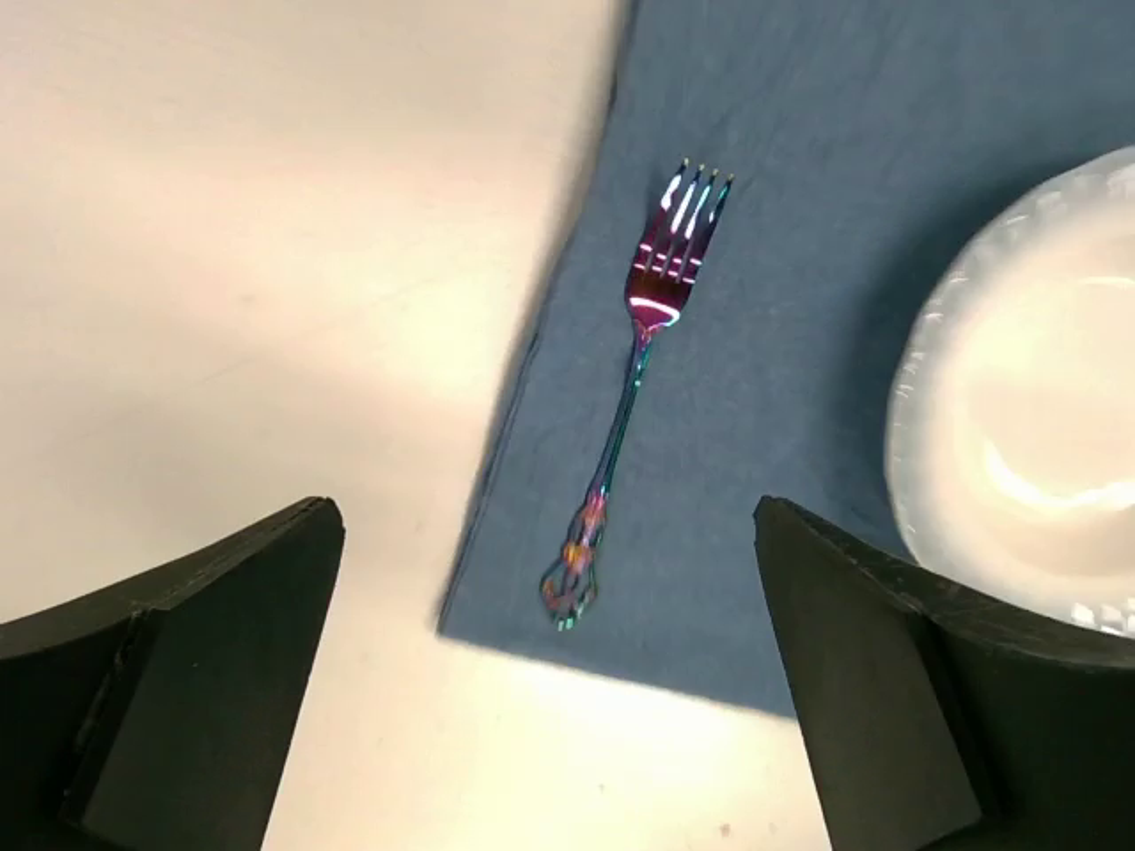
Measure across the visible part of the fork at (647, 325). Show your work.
Physical size ≈ 20.5 cm
Edge pixels: (552, 618), (700, 165)
Apparent size = √((700 − 552)² + (618 − 165)²) = 477 px
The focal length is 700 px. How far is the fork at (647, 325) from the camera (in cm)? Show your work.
Distance = focal length × physical size ÷ apparent size = 700 × 20.5 ÷ 477 = 30.1 cm
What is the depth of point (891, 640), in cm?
8.8
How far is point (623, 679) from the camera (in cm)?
33.1
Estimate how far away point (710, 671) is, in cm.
33.2
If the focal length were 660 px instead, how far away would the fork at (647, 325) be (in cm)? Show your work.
Distance = focal length × physical size ÷ apparent size = 660 × 20.5 ÷ 477 = 28.4 cm
